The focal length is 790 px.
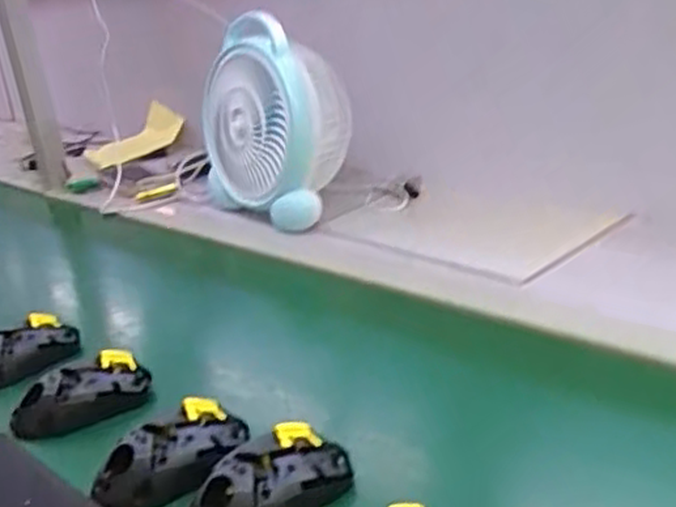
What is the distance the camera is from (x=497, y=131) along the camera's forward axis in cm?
118.9

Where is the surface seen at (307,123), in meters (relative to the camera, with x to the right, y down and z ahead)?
(-0.037, -0.159, 0.964)

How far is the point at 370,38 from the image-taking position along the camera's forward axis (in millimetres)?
1144

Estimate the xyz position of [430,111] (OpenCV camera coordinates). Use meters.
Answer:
(0.138, -0.212, 1.190)

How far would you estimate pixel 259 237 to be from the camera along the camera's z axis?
1.027 metres

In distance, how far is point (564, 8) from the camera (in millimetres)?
1029

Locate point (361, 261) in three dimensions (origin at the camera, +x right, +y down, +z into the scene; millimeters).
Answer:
(27, 10, 917)

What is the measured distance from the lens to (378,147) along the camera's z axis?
1.213 m

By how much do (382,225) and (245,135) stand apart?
0.709 ft

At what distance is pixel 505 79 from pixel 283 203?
378mm

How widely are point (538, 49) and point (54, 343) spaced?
2.439 feet

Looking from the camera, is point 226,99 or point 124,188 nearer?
point 226,99

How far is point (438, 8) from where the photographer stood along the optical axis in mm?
1100

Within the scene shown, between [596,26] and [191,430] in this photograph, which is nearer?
[191,430]

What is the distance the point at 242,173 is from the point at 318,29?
10.36 inches

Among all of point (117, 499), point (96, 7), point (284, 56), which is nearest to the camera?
point (117, 499)

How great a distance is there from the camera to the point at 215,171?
3.785ft

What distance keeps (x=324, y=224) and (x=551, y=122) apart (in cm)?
37.6

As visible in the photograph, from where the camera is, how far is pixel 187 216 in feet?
3.870

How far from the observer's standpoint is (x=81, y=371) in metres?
0.660

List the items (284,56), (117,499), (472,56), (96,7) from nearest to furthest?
(117,499) → (284,56) → (472,56) → (96,7)

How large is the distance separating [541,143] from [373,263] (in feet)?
1.365

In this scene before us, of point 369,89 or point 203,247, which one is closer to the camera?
point 203,247
